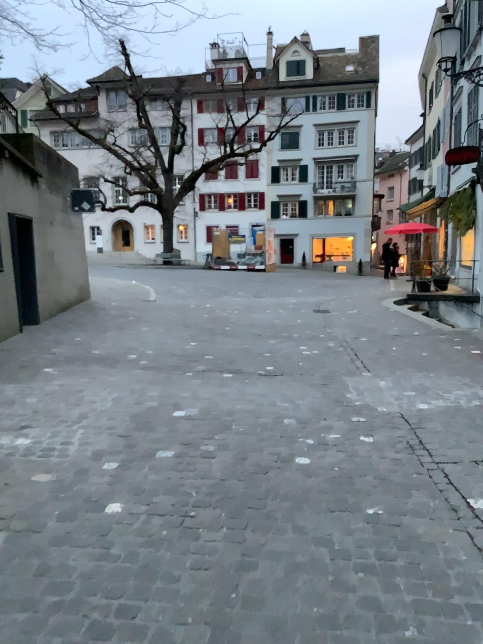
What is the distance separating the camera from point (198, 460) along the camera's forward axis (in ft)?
11.0

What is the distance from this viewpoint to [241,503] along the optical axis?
110 inches

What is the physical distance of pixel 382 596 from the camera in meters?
2.06

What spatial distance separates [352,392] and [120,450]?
236cm

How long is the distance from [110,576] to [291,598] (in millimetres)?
724

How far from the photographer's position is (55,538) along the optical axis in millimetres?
2414

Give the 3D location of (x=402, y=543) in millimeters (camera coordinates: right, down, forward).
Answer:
(735, 1037, 2436)

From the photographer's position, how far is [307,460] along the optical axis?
3.40 meters

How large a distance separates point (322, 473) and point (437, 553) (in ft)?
3.05

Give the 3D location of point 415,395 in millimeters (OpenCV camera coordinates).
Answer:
(1605, 736, 4934)

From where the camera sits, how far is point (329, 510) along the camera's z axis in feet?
8.96

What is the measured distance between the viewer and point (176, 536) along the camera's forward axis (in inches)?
96.9

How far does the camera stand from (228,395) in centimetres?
484

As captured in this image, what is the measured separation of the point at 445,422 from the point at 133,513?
2.62 m

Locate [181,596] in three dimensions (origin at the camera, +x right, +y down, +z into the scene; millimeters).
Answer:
(-226, 1069, 2041)

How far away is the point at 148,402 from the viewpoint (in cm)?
456

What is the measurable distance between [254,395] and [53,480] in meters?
2.19
